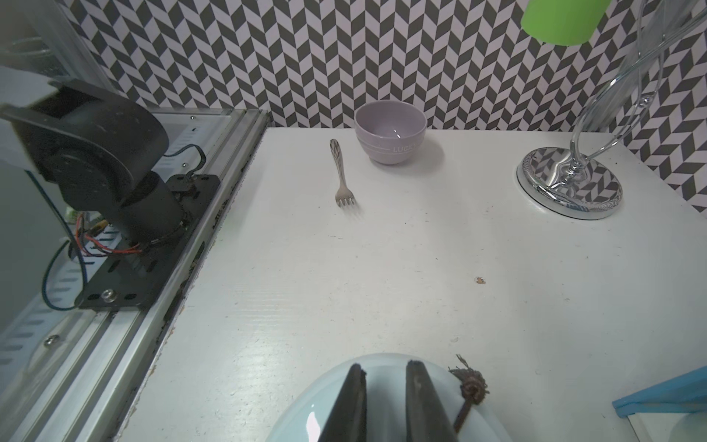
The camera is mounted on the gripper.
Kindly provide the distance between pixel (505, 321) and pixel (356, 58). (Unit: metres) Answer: Approximately 0.461 m.
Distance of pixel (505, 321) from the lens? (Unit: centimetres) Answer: Its depth is about 26.6 cm.
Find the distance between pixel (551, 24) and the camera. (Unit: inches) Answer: 10.7 in from the camera.
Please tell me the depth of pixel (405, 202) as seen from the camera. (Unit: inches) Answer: I'd say 14.7 in.
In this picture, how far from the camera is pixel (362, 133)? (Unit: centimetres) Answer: Approximately 36.9 cm.
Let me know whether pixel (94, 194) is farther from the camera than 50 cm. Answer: Nope
